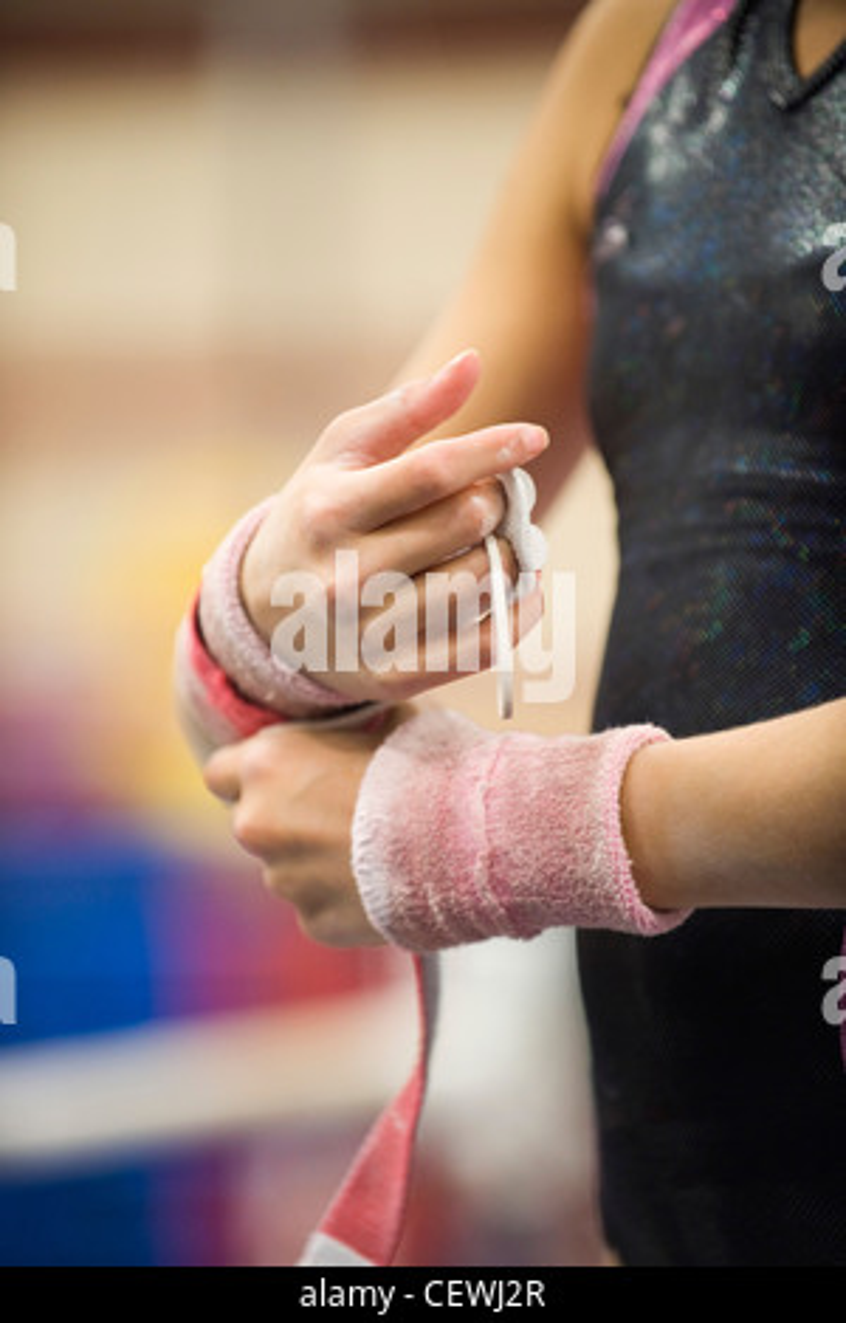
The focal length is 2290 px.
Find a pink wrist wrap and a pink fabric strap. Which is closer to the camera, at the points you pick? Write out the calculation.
Pink wrist wrap: pixel (497, 836), depth ≈ 59.4 cm
Pink fabric strap: pixel (382, 1163), depth ≈ 69.2 cm
Comparison: 59.4 < 69.2
Closer: pink wrist wrap
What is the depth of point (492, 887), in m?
0.596
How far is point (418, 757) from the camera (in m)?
0.623
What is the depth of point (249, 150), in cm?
91.6
